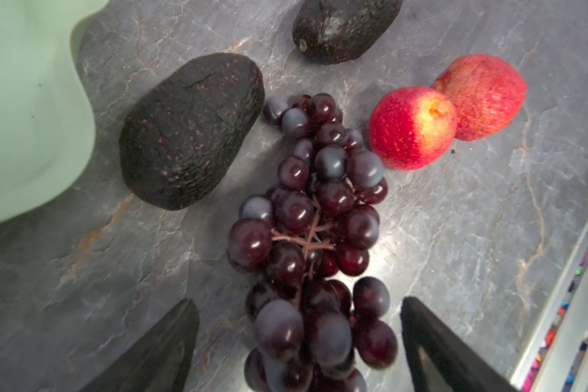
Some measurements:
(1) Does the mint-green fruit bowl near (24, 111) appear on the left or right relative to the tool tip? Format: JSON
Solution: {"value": "left"}
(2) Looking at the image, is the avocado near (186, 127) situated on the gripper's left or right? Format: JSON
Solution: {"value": "left"}
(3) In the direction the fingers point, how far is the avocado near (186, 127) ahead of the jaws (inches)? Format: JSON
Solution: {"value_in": 1.8}
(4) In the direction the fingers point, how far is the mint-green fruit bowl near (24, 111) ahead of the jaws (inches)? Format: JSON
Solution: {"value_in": 2.9}
